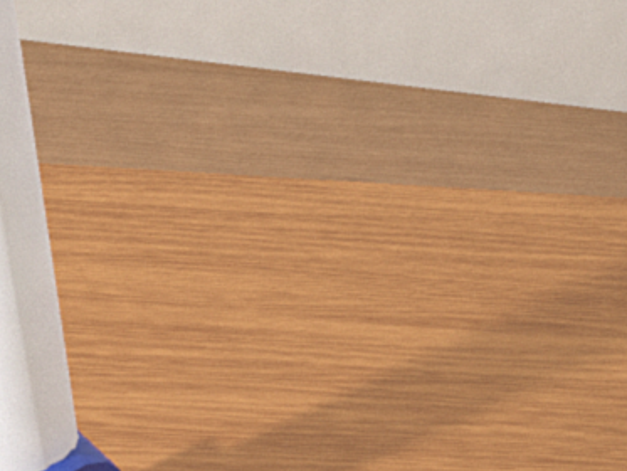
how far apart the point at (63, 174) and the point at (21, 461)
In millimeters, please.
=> 552
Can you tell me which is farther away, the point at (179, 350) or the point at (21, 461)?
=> point at (179, 350)
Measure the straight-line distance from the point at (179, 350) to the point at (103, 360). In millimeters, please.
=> 64
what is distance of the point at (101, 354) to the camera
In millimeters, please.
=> 1117
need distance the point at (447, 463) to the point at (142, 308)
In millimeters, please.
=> 293
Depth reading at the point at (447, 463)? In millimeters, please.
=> 1060
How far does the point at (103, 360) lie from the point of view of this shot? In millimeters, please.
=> 1110
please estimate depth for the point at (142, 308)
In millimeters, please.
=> 1170
